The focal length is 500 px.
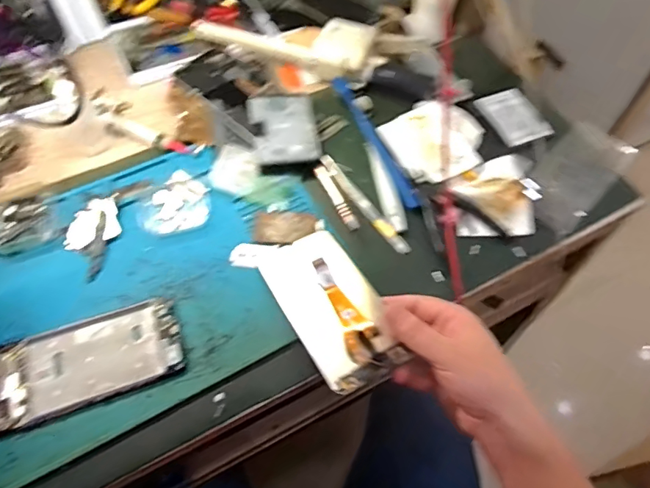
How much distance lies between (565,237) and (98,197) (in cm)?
46.3

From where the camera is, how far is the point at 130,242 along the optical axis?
48.2 centimetres

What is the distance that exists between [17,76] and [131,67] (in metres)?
0.12

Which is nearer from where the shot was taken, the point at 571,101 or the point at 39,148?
the point at 39,148

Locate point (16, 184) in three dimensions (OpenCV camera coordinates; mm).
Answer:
(-303, -59, 517)

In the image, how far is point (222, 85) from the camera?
0.57 metres

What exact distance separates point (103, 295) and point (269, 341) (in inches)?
6.13

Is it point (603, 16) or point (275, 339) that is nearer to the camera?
point (275, 339)

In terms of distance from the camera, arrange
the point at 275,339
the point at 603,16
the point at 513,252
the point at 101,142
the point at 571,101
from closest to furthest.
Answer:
1. the point at 275,339
2. the point at 513,252
3. the point at 101,142
4. the point at 603,16
5. the point at 571,101

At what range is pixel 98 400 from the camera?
16.03 inches

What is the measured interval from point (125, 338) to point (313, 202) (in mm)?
212

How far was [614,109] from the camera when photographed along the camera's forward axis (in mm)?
1131

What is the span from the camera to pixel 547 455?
35.9 cm

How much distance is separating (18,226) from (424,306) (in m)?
0.38

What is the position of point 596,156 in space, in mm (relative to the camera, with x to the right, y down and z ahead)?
(305, -99, 540)

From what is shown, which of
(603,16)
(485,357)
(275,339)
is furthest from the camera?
(603,16)

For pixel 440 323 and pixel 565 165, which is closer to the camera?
pixel 440 323

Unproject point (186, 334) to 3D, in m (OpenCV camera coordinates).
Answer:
(-0.116, 0.076, 0.434)

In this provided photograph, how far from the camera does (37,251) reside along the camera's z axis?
478 millimetres

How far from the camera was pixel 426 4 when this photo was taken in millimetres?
612

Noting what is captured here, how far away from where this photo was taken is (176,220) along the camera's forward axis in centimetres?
50.0

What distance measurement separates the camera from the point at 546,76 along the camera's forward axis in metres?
1.28

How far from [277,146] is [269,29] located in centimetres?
20.2
